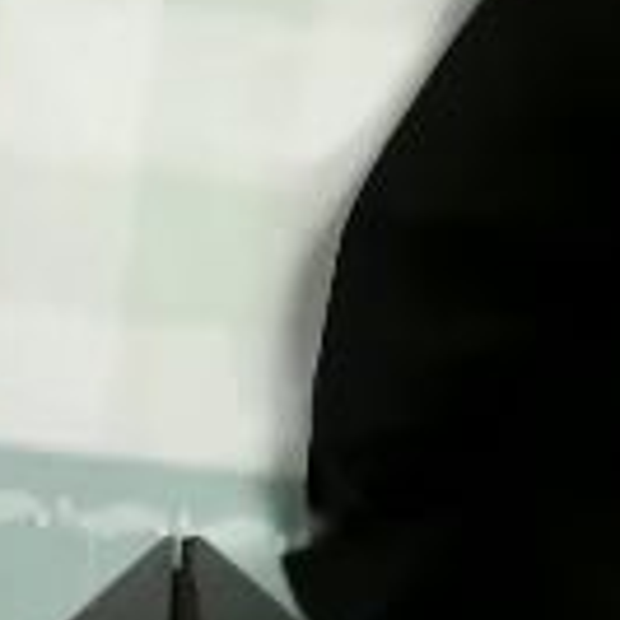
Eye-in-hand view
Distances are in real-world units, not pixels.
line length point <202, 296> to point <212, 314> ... 6 millimeters
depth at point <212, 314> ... 307 millimeters
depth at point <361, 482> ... 314 millimeters
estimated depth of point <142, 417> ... 312 millimeters
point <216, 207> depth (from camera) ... 298 millimeters
